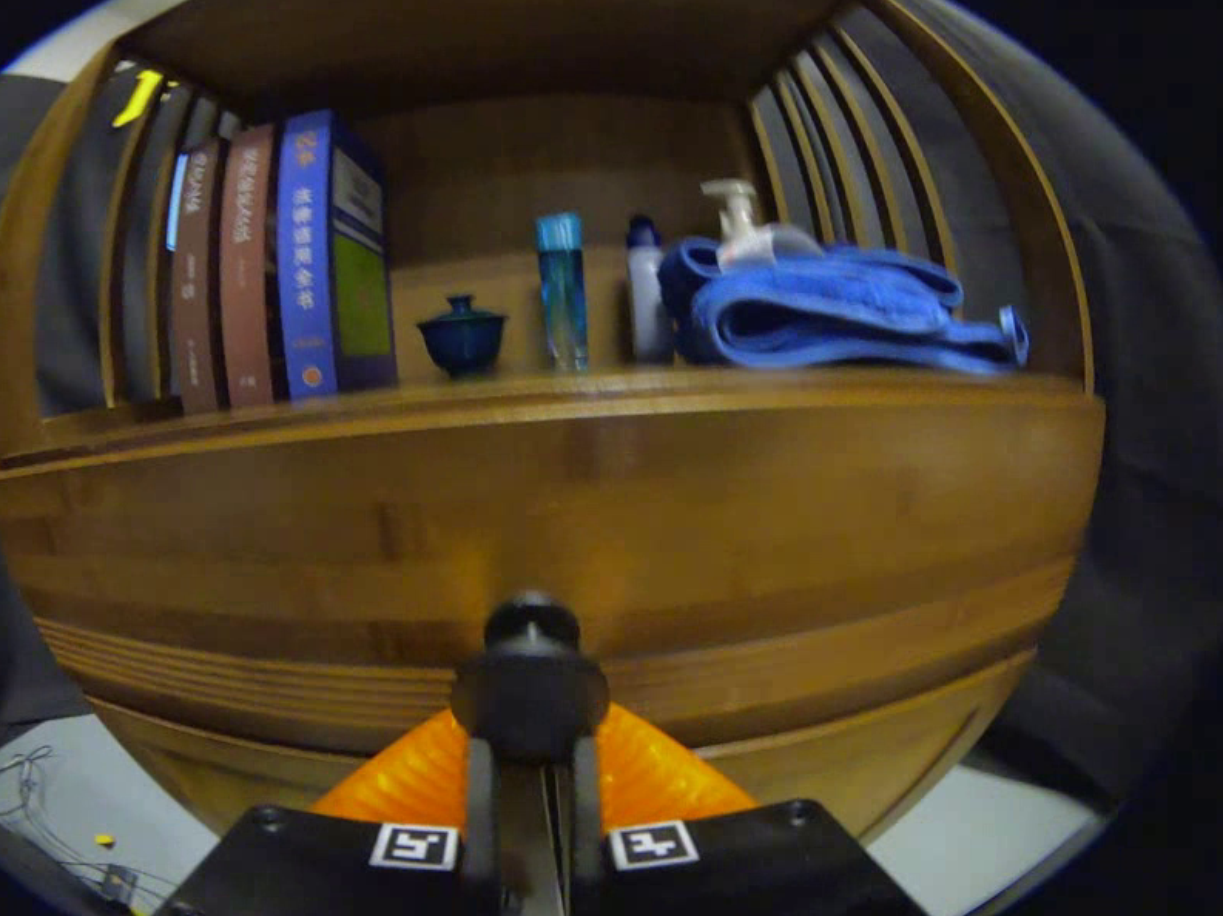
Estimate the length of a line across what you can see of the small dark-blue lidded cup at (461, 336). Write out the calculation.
Real size ≈ 6.2 cm
Edge pixels: (421, 336), (502, 336)
Apparent size = 502 − 421 = 81 px
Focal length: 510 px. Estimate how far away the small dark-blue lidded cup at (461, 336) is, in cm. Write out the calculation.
Depth = focal length × real size ÷ apparent size = 510 × 6.2 ÷ 81 = 39.0 cm
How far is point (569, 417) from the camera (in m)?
0.130
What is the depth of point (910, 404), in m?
0.128
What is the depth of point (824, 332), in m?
0.188
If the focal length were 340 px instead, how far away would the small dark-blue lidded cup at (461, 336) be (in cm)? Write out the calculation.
Depth = focal length × real size ÷ apparent size = 340 × 6.2 ÷ 81 = 26.0 cm
